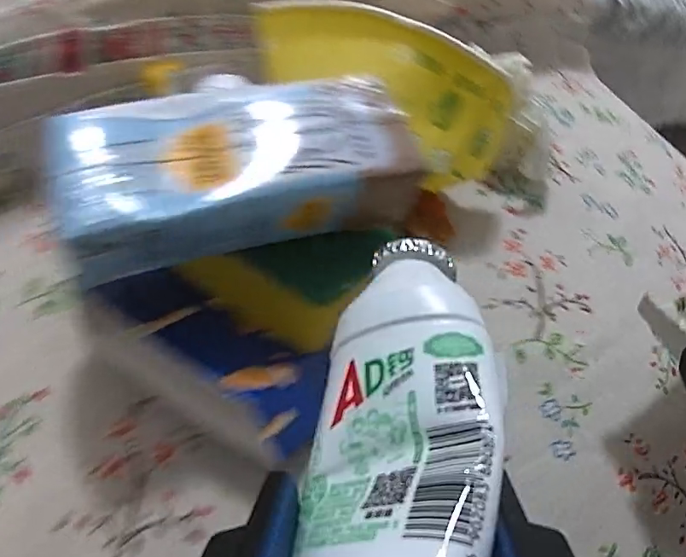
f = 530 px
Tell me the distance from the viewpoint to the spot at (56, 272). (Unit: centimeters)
Around 22.4 cm
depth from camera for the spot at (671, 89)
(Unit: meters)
Around 0.604 m
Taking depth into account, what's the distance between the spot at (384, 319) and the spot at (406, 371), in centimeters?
Around 1.5 cm
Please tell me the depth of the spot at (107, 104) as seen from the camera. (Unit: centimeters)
Around 25.4 cm
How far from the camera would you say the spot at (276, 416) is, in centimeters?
Around 15.9 cm
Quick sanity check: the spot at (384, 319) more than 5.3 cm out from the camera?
Yes
